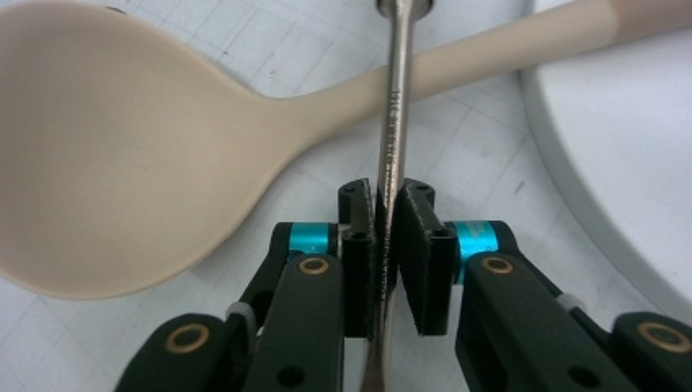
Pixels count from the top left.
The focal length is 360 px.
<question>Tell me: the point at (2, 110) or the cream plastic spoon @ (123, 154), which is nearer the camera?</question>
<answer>point at (2, 110)</answer>
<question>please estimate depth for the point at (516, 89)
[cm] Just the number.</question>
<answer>11.6</answer>
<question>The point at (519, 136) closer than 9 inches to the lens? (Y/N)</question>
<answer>Y</answer>
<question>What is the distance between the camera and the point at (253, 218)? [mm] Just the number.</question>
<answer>124</answer>
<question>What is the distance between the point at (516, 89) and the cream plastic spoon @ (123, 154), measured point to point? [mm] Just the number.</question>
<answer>130</answer>
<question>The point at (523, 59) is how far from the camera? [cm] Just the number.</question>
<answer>9.9</answer>
